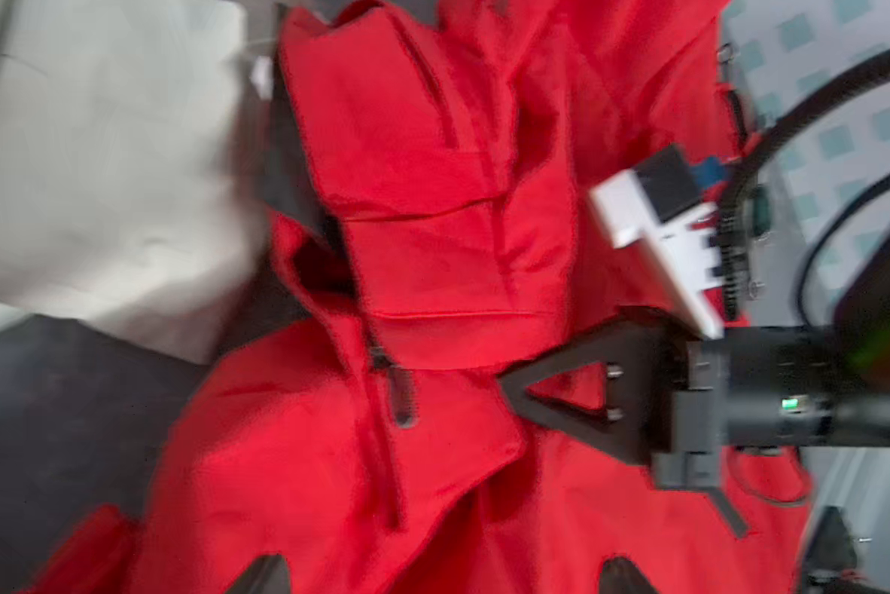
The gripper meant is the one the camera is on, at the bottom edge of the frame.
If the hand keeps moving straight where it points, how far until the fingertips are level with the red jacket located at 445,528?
10.0 cm.
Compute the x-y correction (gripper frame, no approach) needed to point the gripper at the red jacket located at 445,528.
Right: 0.3 cm, then down: 10.4 cm.
